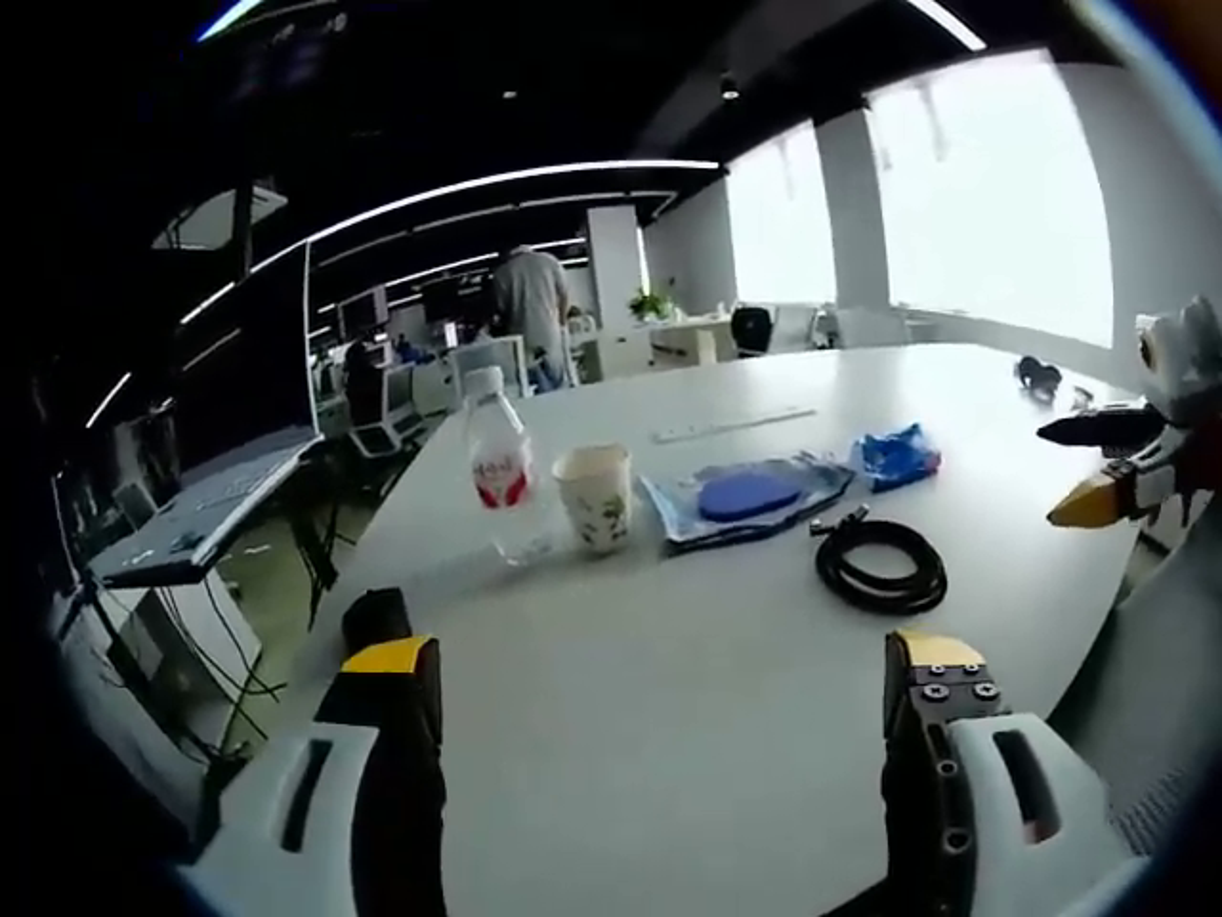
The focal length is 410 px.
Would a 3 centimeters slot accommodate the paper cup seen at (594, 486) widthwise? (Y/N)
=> N
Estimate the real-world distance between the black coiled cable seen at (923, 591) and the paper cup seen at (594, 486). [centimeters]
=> 27.2 centimeters
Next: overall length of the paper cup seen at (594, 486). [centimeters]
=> 9.8 centimeters.
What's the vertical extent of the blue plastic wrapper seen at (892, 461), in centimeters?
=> I'd say 3.8 centimeters.
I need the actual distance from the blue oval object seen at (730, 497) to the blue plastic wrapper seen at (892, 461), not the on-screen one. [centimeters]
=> Roughly 21.6 centimeters in a straight line.
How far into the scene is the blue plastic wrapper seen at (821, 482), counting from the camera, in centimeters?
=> I'd estimate 40.7 centimeters.
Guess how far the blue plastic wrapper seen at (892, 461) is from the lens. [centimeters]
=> Around 42.7 centimeters.
